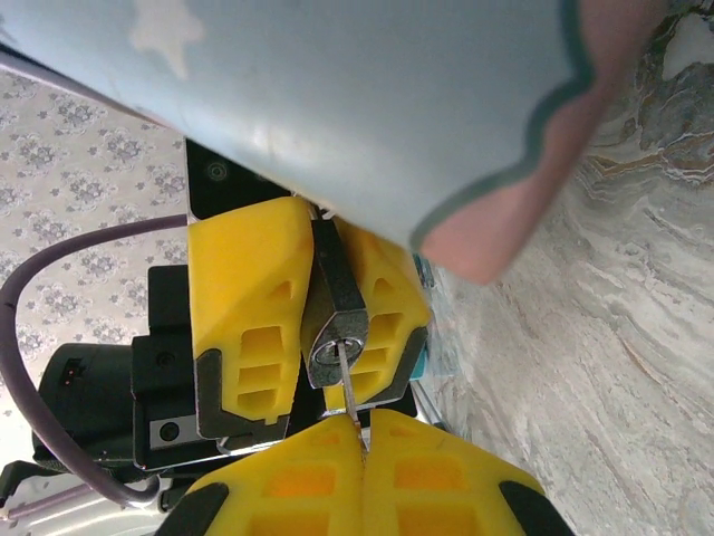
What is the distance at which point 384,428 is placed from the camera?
8.1cm

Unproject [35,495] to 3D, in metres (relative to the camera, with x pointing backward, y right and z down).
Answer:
(-0.325, -0.243, 0.171)

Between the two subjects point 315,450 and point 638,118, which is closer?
point 315,450

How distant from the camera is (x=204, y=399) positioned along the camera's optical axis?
107 millimetres

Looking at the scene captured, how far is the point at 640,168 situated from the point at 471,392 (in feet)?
0.911

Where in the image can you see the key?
[347, 393]

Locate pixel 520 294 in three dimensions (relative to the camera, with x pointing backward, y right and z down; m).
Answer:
(-0.275, 0.102, 0.016)

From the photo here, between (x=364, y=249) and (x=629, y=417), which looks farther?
(x=629, y=417)

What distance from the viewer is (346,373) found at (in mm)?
101

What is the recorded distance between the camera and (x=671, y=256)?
15.0 centimetres

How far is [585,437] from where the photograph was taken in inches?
8.45

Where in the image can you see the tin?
(336, 101)

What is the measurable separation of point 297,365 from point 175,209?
2.117 feet

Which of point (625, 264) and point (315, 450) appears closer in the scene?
point (315, 450)

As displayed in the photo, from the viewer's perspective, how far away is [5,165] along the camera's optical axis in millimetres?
655

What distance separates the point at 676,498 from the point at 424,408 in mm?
470

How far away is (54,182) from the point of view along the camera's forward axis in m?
0.664

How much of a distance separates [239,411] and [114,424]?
0.384 feet

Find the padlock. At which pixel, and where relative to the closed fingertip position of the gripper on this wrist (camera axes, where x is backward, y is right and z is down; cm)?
(333, 299), offset (0.2, -0.6, -2.9)

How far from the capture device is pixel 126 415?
197 millimetres
